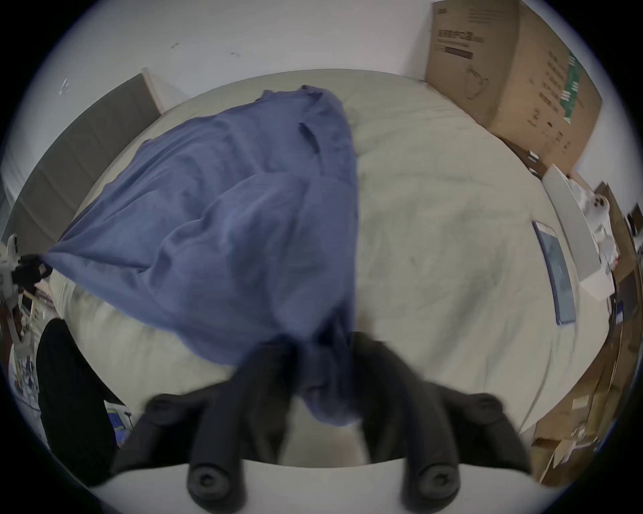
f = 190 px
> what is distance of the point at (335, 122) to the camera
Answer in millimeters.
225
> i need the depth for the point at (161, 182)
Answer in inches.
7.9
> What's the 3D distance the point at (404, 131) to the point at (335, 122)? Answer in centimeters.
11.6
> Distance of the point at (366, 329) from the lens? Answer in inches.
4.9
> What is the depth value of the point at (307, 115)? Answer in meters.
0.233
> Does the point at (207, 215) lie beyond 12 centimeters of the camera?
yes
